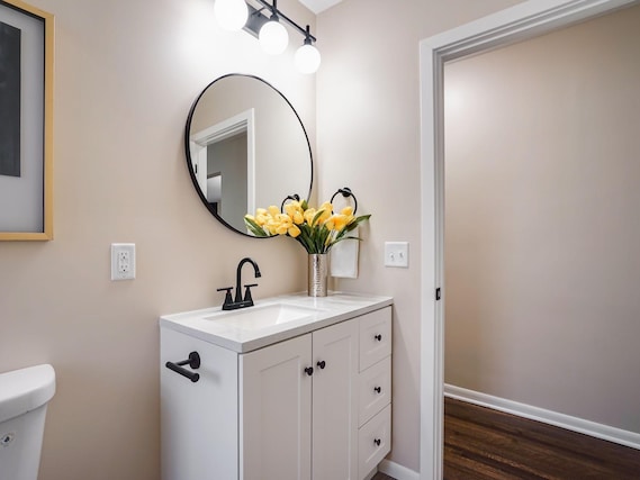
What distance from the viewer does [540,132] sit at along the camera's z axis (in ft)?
7.00

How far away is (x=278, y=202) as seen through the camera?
1.72m

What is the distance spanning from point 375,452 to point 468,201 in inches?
66.1

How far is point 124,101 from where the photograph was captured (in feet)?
3.83

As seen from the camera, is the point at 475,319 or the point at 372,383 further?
the point at 475,319

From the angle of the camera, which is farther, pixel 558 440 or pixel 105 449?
pixel 558 440

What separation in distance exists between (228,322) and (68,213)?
0.65 metres

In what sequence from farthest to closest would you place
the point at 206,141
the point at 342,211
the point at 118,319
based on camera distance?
1. the point at 342,211
2. the point at 206,141
3. the point at 118,319

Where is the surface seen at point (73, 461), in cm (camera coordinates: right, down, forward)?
(-75, 67, 105)

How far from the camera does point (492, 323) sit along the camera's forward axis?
7.62ft

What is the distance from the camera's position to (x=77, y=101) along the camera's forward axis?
1.06 meters

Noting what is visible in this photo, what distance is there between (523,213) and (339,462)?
1797 mm

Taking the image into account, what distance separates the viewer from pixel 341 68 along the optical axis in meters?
1.83

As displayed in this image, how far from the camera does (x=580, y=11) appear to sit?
125cm

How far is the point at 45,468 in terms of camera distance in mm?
997

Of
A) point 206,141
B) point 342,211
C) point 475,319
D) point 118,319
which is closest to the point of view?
point 118,319

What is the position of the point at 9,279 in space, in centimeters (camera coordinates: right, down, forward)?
(-85, 11, 94)

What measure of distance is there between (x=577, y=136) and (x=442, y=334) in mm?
1450

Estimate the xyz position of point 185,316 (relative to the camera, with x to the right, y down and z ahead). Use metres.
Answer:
(-0.50, 0.28, 1.28)

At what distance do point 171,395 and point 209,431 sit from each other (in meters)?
0.24

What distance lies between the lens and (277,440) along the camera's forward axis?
1.06 m

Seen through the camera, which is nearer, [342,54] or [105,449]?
[105,449]

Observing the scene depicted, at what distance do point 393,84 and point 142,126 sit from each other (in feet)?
3.64
